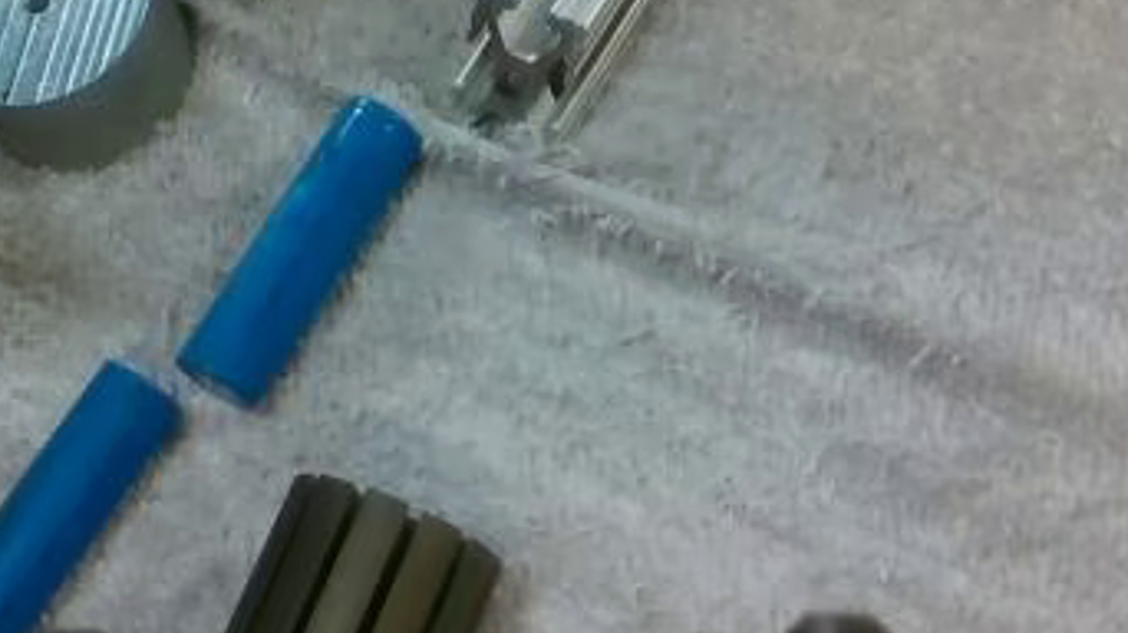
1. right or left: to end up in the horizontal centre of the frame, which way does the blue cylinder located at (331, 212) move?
right
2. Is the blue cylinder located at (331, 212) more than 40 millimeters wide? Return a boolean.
false
